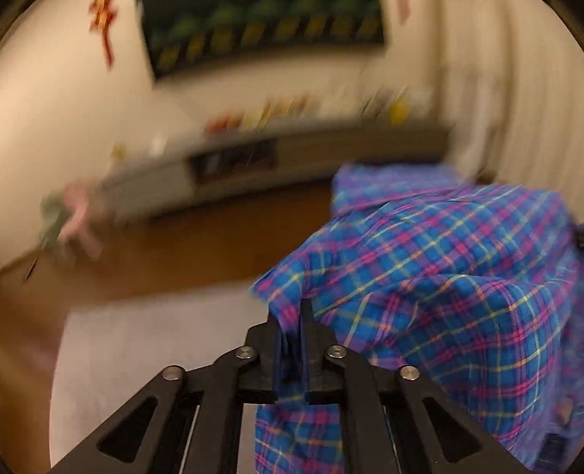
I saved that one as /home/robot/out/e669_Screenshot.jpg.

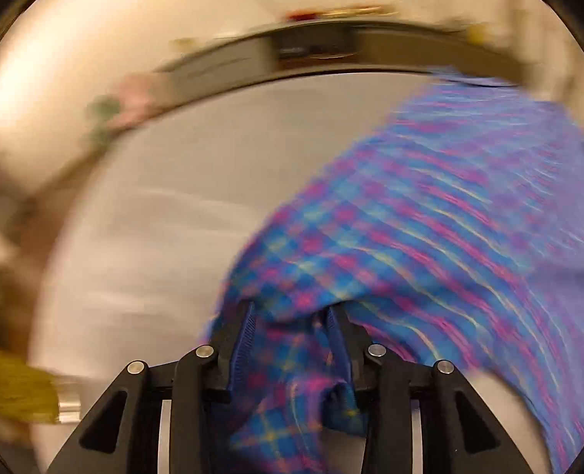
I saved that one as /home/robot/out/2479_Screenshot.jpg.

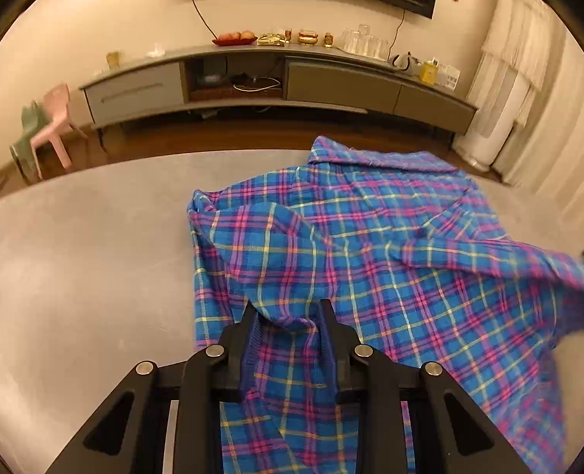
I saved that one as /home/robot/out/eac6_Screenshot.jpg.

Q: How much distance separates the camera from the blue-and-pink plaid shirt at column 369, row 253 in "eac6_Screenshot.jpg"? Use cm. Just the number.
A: 16.6
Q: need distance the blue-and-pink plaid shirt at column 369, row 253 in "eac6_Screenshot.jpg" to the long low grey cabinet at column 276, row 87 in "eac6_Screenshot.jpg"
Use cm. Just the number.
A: 114.8
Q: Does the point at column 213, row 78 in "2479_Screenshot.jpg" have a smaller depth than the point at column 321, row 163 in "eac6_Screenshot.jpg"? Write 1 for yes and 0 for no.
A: 0
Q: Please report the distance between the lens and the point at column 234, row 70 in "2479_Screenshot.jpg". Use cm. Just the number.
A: 100.5
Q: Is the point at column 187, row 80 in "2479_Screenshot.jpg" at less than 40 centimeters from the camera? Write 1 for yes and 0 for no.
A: 0
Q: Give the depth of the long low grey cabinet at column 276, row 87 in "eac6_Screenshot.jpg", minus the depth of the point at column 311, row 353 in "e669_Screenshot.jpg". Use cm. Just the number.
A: 93.2
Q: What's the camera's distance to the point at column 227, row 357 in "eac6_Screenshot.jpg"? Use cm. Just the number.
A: 7.4
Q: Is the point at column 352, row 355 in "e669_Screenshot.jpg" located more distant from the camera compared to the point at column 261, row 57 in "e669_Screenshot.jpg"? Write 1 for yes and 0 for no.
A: 0
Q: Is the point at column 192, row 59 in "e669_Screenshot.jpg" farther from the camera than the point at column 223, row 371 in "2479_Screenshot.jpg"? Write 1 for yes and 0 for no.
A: 1
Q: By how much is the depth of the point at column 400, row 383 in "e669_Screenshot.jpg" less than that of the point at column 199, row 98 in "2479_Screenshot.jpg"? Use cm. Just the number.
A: 108.3
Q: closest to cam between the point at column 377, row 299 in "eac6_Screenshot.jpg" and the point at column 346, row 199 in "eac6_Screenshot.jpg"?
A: point at column 377, row 299 in "eac6_Screenshot.jpg"
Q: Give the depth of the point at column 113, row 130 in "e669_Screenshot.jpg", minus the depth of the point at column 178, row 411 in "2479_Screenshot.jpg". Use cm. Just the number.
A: 104.4
